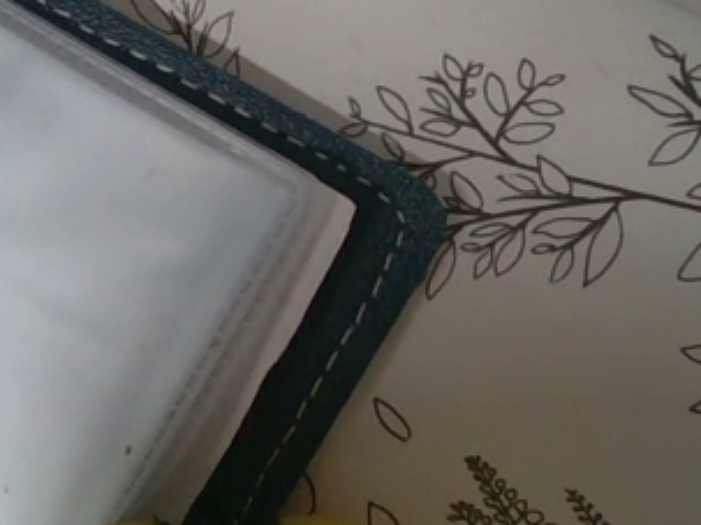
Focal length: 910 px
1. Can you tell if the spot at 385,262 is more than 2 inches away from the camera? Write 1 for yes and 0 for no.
1
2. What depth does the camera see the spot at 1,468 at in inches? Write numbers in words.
four inches
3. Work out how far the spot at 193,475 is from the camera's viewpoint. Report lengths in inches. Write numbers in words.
four inches
